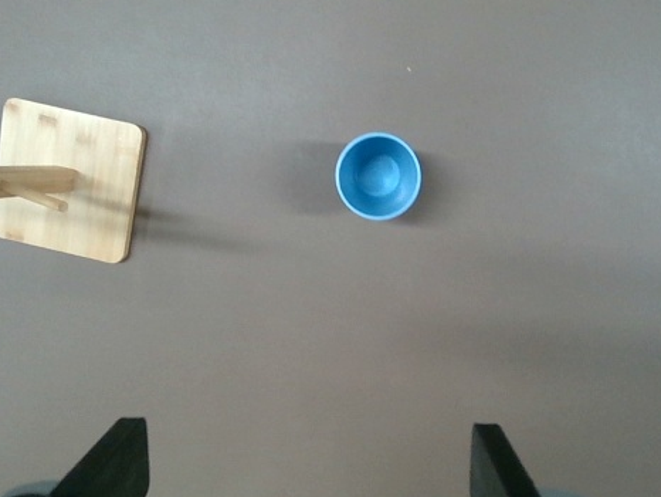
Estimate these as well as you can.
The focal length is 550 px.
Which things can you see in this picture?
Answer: A blue cup, a wooden stand with pegs, and two dark gripper fingers
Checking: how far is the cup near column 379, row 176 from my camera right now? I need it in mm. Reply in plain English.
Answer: 586 mm.
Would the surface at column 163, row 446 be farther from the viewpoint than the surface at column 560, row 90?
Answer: yes
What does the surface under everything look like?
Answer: Plain, smooth and greyish-brown
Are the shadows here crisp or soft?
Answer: Soft and blurry-edged
